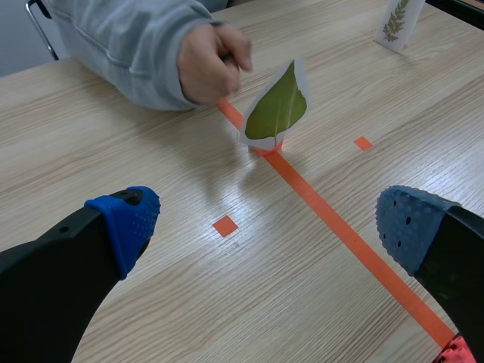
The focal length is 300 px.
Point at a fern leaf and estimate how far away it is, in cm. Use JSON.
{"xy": [396, 22], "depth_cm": 48.2}
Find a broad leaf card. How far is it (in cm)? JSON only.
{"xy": [278, 105], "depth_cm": 30.3}
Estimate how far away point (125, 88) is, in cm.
36.8
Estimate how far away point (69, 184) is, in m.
0.340
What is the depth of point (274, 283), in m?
0.290
